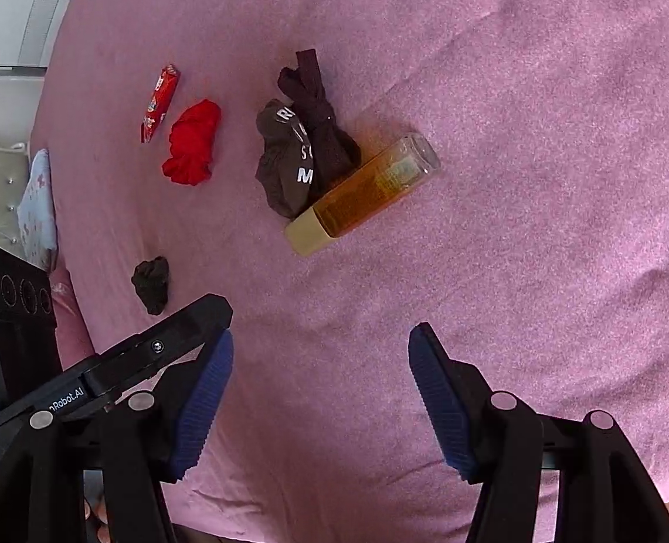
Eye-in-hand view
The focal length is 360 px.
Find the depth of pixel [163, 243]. 0.436 m
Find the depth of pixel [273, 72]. 0.267 m
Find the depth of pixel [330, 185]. 0.239 m
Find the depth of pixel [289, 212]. 0.261 m
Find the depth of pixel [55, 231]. 0.963 m
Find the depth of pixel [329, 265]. 0.270 m
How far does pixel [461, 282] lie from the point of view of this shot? 0.210 m
